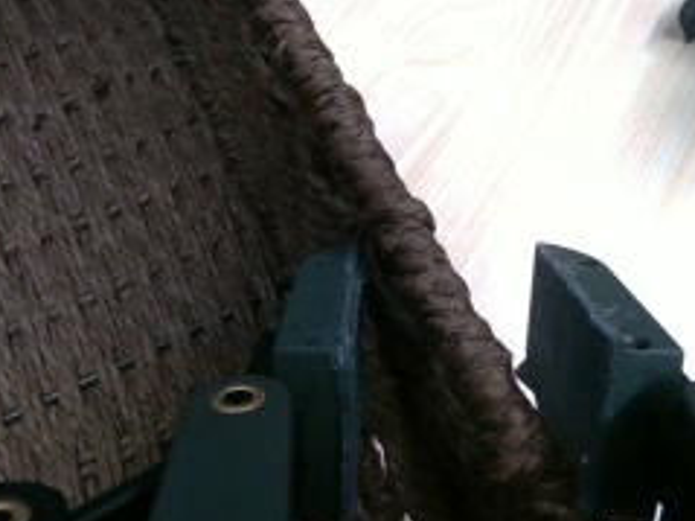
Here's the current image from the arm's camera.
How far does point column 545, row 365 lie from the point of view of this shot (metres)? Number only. 0.096
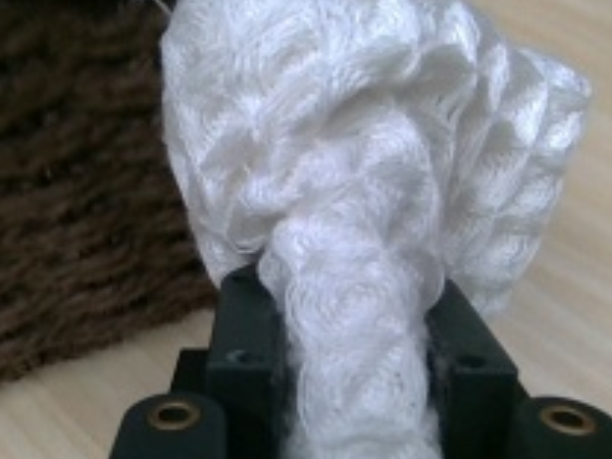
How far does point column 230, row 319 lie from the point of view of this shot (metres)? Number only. 0.082
